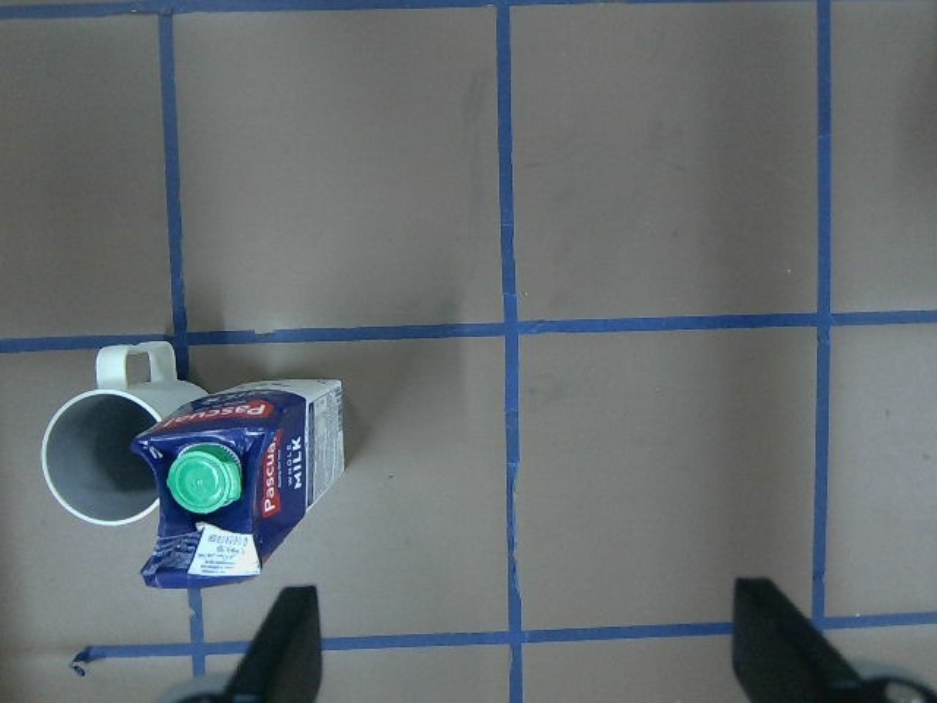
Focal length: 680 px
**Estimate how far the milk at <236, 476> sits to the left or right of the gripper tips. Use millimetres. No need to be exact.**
left: 121 mm

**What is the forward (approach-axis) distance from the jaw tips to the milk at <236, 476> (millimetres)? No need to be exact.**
154 mm

